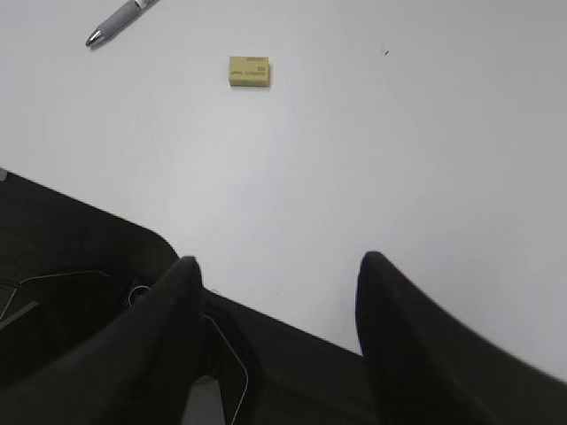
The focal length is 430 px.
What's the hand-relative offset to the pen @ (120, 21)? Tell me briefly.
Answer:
The pen @ (120, 21) is 12.8 centimetres to the left, 5.5 centimetres up and 29.4 centimetres forward.
